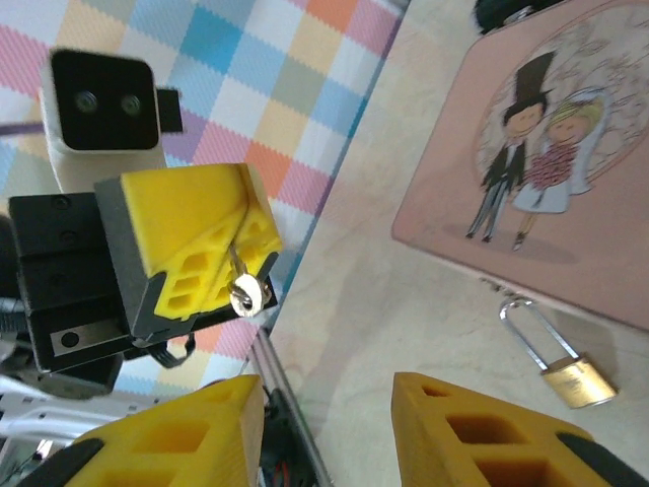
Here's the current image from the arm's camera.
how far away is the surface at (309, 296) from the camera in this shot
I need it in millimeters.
670
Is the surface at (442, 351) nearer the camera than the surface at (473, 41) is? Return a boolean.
True
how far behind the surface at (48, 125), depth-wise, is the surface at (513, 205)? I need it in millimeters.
61
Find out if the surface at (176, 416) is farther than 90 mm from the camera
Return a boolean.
False
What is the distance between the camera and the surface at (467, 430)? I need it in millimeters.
72
